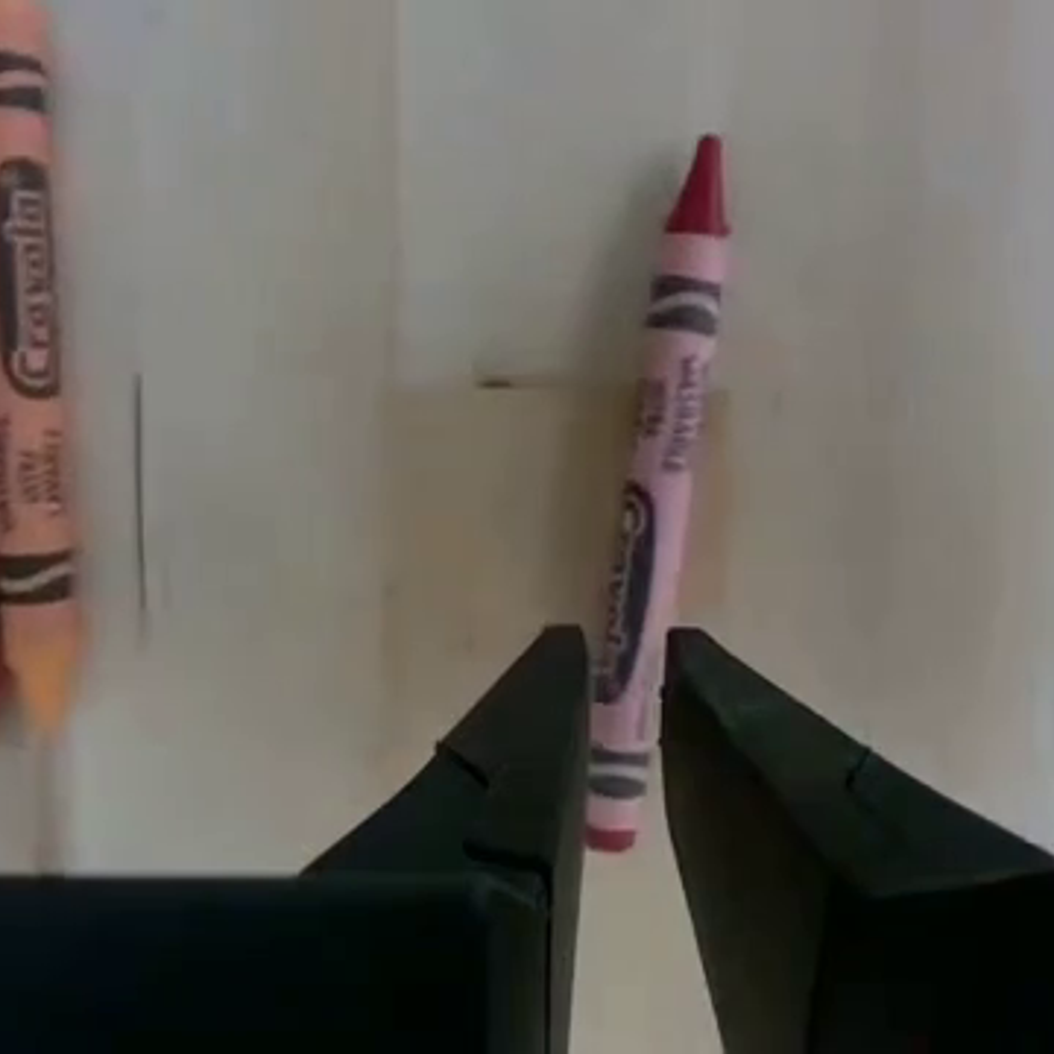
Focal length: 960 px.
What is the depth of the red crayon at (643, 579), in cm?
12.2
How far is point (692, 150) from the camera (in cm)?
12.2
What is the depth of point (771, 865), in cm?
7.2
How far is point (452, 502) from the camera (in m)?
0.127
